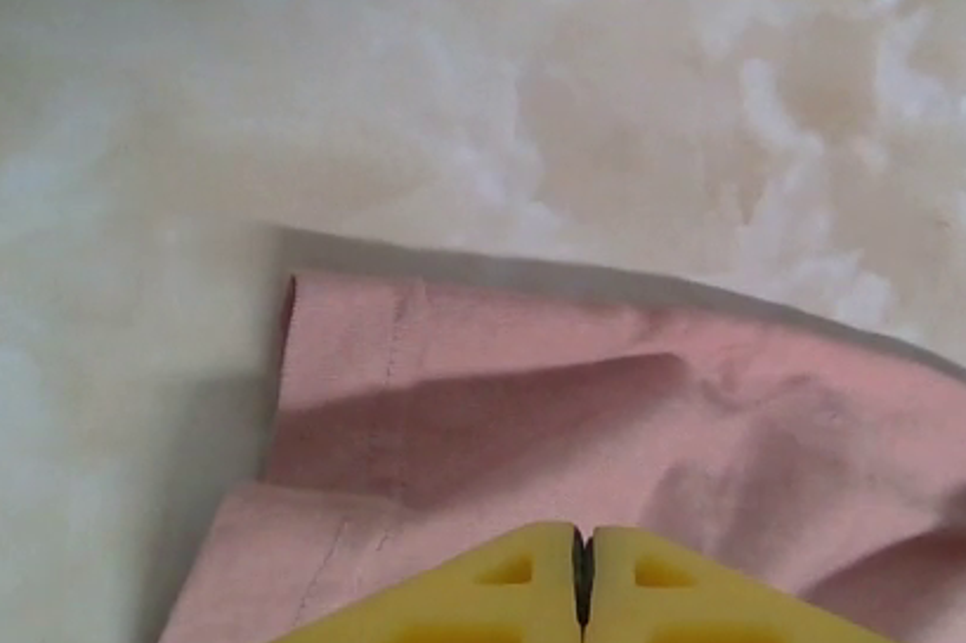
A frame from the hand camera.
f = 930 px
left/right shift for the t-shirt at (782, 445) (inches; positive means left): -2
gripper advance needed to reach the t-shirt at (782, 445) (inches): 4
